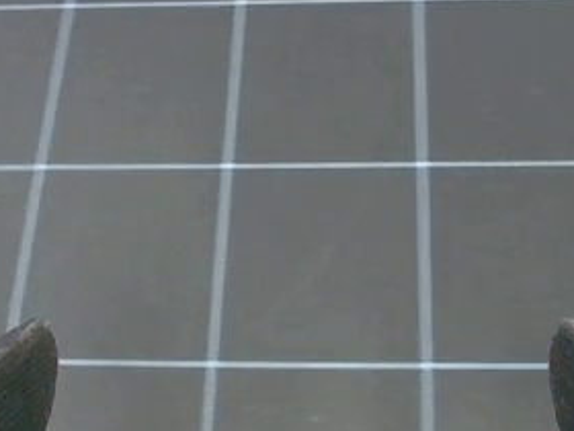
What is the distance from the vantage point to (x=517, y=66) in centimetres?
44.4

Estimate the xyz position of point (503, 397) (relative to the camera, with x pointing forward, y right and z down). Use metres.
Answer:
(0.371, 0.101, 0.085)

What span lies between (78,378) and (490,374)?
19.9cm

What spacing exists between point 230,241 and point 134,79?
0.12m

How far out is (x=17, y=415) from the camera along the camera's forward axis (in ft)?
0.43

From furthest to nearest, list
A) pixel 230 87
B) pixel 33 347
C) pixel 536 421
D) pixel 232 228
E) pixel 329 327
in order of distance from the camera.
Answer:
pixel 230 87 > pixel 232 228 > pixel 329 327 > pixel 536 421 > pixel 33 347

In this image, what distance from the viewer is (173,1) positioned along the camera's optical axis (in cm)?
48.5

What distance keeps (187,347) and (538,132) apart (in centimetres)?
21.5

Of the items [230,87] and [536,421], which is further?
[230,87]

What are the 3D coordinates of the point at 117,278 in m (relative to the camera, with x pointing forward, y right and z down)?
(0.415, -0.086, 0.032)

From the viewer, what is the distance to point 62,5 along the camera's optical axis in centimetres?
49.2

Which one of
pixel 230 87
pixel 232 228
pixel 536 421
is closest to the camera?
pixel 536 421

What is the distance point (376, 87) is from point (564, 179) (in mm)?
113

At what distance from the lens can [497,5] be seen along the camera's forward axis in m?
0.46

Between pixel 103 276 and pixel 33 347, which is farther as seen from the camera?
pixel 103 276

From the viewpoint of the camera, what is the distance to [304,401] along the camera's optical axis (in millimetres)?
380

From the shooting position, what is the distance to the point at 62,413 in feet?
1.27

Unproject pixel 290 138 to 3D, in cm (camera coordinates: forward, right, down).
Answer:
(43.9, 0.2, -4.1)

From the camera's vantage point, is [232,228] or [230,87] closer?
[232,228]

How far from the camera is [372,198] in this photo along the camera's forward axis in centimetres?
42.0

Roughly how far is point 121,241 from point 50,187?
0.05m

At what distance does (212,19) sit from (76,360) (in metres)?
0.21

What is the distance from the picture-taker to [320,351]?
38.8 centimetres
